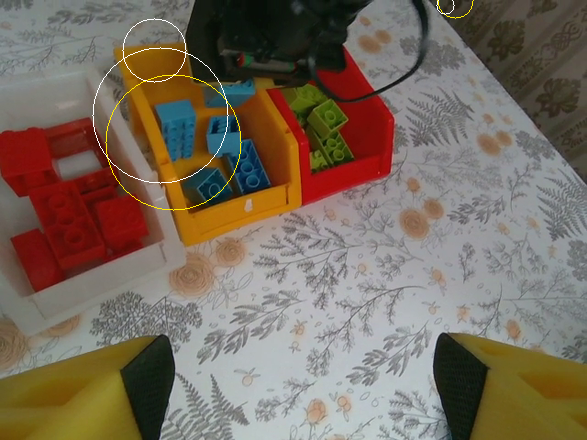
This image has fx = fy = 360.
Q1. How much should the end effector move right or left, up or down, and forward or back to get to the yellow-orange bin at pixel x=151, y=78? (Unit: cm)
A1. left 14.2, then up 4.6, then forward 29.6

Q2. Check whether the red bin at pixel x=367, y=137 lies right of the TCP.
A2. yes

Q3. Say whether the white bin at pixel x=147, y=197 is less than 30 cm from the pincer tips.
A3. yes

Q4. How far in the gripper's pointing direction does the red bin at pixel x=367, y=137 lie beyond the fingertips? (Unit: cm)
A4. 33.7

